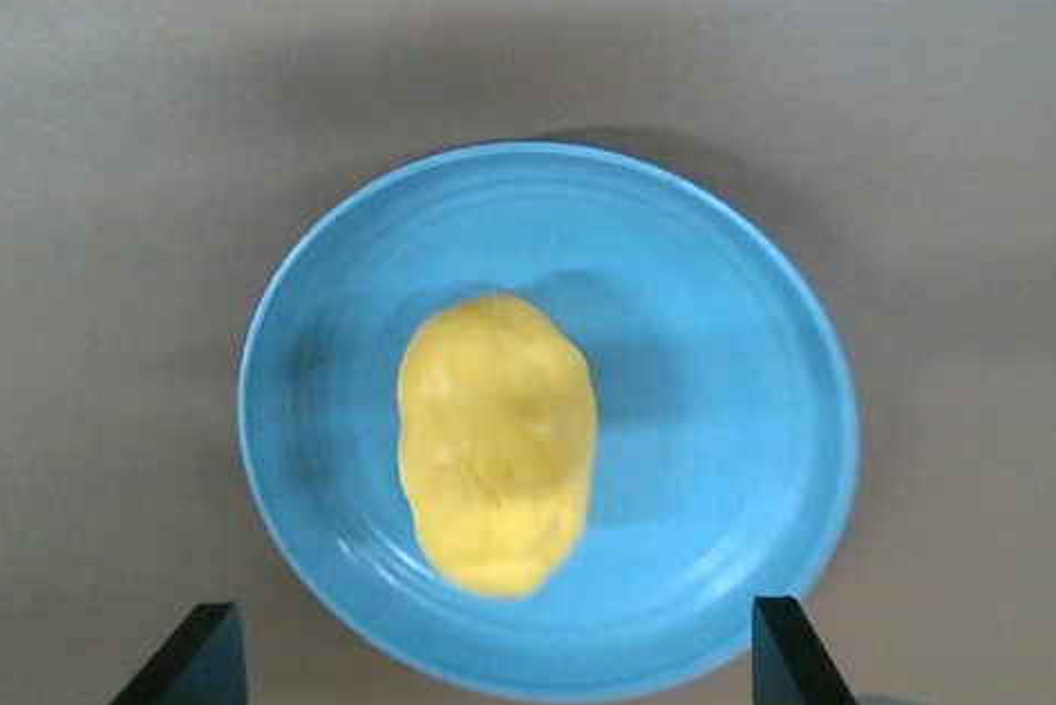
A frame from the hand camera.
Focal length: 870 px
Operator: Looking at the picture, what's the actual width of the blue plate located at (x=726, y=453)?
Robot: That'd be about 20.3 cm.
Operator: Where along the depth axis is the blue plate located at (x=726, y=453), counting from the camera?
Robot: The blue plate located at (x=726, y=453) sits about 29.5 cm away.
